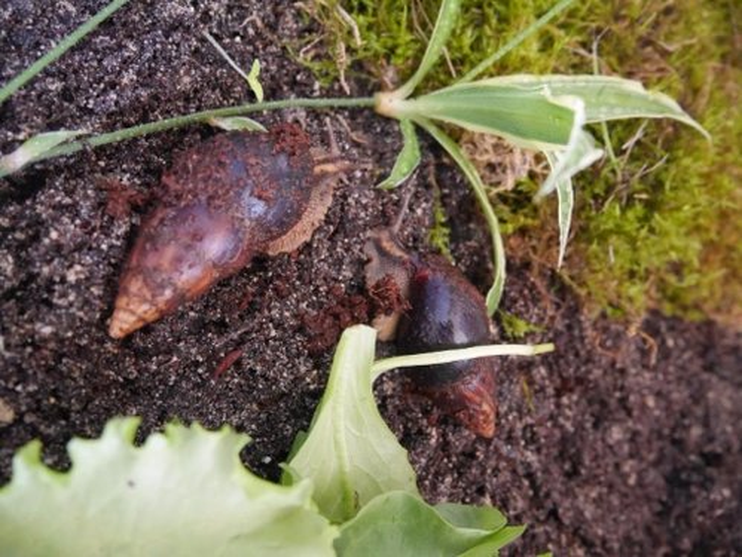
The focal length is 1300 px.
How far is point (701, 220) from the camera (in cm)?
35.7
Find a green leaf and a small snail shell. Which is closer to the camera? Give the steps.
Green leaf: pixel (602, 95), depth ≈ 31.8 cm
Small snail shell: pixel (222, 220), depth ≈ 26.9 cm
Compare the depths: 26.9 < 31.8
Answer: small snail shell
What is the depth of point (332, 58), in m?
0.313
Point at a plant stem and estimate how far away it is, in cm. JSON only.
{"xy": [458, 355], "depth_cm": 29.5}
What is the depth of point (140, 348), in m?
0.279
